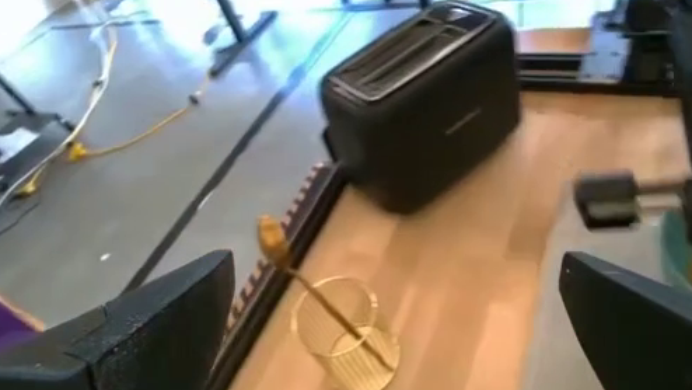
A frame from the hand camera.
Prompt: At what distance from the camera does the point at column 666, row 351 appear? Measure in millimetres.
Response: roughly 74 mm

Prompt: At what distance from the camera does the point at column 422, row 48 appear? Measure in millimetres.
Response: roughly 530 mm

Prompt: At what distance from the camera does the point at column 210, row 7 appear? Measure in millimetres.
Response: roughly 3595 mm

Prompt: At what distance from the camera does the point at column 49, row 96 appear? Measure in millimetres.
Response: roughly 3254 mm

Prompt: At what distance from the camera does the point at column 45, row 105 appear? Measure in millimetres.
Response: roughly 3154 mm

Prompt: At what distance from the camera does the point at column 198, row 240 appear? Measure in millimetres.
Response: roughly 1898 mm

